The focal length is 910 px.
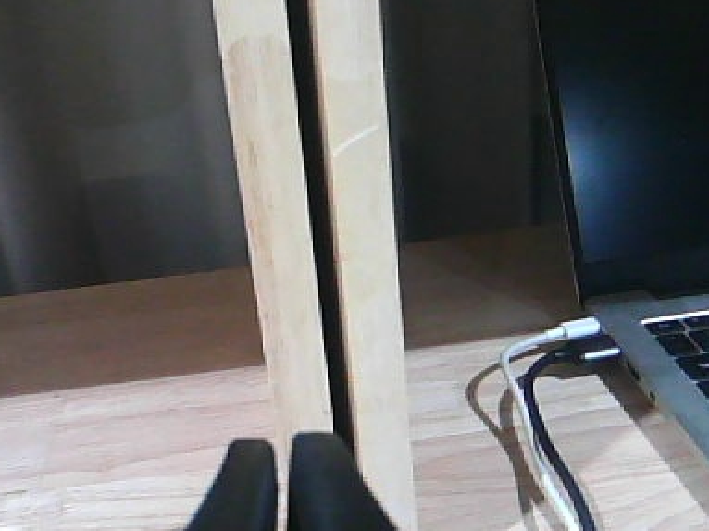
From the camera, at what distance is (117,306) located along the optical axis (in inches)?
21.65

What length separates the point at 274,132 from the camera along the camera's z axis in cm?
24.4

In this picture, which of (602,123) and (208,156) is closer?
(602,123)

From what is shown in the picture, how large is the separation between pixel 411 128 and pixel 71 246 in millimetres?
260

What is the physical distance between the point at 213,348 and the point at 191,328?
0.099ft

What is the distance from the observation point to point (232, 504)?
98 millimetres

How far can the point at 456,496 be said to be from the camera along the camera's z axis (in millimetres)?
372

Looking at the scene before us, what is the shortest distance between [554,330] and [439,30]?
0.256 meters

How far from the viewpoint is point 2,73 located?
60.2 centimetres

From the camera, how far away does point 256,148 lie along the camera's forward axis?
0.243 m

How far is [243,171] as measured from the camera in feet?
0.822

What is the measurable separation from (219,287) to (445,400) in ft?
0.626

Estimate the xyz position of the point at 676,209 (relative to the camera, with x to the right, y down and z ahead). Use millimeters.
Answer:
(163, -28, 486)

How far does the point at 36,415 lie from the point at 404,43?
342 mm

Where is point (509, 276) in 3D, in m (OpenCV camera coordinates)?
(0.090, 0.007, 0.543)

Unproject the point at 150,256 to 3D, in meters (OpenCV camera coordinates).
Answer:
(-0.151, -0.007, 0.671)

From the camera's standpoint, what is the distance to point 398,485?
0.987ft

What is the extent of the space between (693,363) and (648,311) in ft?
0.156

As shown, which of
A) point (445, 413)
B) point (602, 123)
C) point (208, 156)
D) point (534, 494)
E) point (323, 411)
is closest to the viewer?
point (323, 411)

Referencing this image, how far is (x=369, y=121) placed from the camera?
0.249 metres

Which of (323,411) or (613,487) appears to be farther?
(613,487)

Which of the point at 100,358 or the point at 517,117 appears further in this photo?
the point at 517,117

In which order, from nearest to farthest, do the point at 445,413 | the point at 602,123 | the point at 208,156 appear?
the point at 445,413 → the point at 602,123 → the point at 208,156
